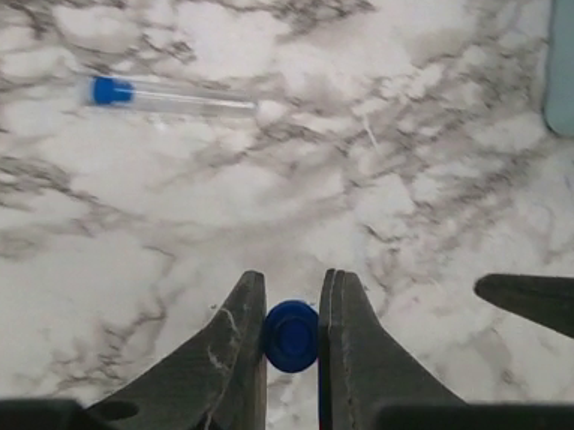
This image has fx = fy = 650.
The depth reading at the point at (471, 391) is 43 centimeters.
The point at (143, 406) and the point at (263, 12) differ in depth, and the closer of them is the point at (143, 406).
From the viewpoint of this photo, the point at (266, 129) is 36 centimeters away.
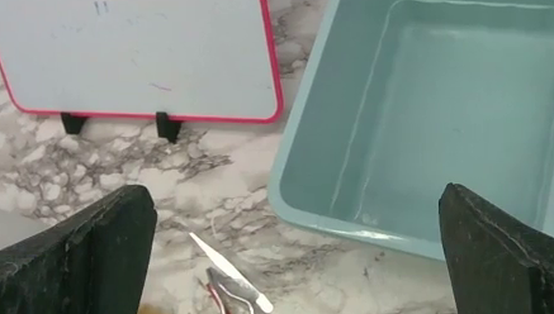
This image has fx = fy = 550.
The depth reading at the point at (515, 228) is 10 centimeters.
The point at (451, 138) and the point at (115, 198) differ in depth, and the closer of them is the point at (115, 198).
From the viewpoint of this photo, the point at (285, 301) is 55 centimeters away.
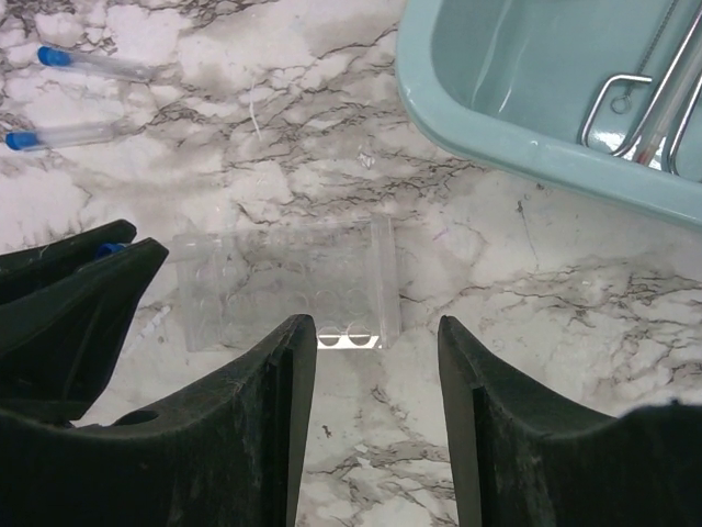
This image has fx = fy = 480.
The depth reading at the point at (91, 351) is 22 centimeters.
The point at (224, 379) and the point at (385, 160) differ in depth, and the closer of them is the point at (224, 379).
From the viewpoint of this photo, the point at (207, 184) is 33 centimeters away.
